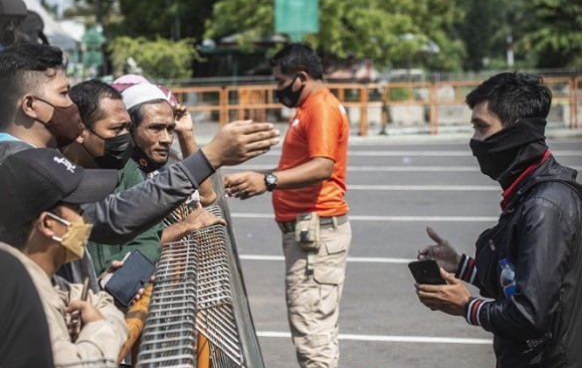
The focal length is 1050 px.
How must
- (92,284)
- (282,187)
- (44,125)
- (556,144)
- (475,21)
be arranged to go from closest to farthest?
(92,284), (44,125), (282,187), (556,144), (475,21)

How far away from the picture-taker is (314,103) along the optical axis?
20.6 ft

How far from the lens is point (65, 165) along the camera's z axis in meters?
2.95

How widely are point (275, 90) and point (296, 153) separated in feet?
1.91

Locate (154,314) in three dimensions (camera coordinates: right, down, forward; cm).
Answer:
(-39, 37, 301)

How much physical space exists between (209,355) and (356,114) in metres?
25.1

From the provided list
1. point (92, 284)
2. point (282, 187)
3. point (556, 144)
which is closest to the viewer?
point (92, 284)

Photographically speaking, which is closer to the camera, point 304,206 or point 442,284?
point 442,284

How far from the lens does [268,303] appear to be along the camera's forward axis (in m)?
9.23

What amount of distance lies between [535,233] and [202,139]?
2310 cm

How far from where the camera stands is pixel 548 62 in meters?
43.2

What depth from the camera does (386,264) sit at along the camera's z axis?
1079cm

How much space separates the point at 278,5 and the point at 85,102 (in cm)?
2572

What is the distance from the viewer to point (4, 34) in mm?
9504

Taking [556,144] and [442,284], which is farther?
[556,144]

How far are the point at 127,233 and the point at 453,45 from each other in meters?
53.8

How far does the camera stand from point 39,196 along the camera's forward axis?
2.85 m

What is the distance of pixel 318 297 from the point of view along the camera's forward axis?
6.17 metres

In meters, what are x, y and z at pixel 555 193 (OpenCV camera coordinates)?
(0.93, 0.03, 3.67)

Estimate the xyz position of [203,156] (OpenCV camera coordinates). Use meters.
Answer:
(-0.29, -0.09, 3.47)

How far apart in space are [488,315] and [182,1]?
40298mm

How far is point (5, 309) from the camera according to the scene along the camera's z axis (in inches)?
92.7

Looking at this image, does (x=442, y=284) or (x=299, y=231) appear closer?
(x=442, y=284)
